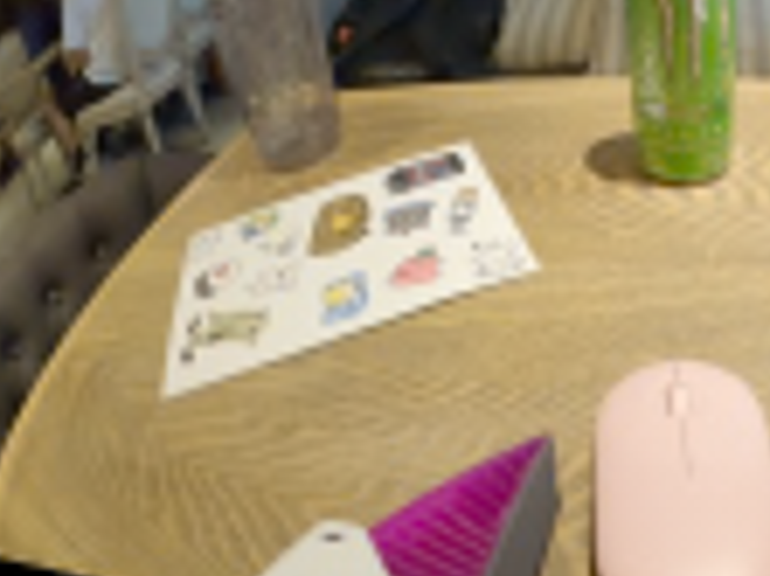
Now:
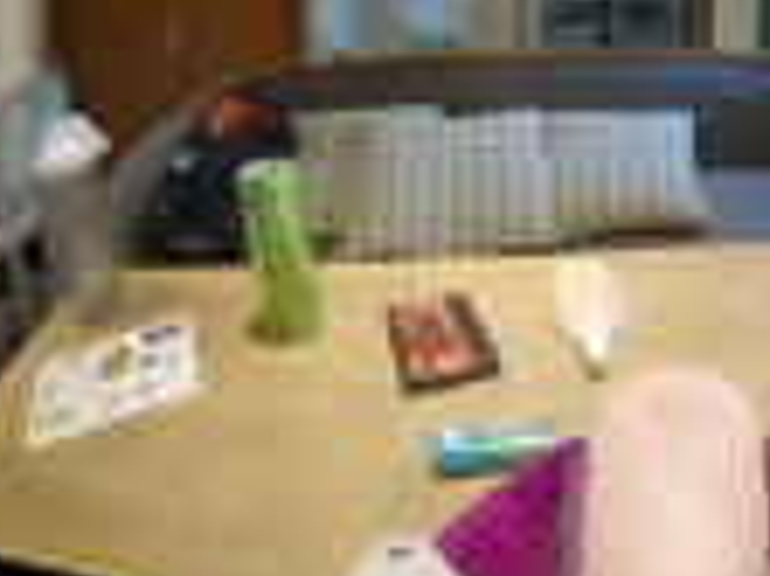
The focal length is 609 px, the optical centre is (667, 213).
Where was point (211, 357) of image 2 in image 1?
[537, 206]
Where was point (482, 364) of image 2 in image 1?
out of view
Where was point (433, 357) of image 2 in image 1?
out of view
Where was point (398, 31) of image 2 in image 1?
out of view
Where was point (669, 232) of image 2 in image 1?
out of view
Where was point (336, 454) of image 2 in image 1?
out of view
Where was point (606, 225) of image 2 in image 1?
out of view
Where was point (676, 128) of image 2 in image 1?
out of view
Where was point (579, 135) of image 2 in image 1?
out of view
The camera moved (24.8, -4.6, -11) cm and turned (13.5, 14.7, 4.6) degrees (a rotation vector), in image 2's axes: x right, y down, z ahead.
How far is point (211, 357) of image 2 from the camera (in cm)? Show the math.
Match in image 1: (537, 206)
Lens distortion: too large to triangulate
Depth ≈ 40.7 cm
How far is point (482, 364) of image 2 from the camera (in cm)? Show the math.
Match in image 1: out of view, so can't triangulate
Depth ≈ 42.5 cm
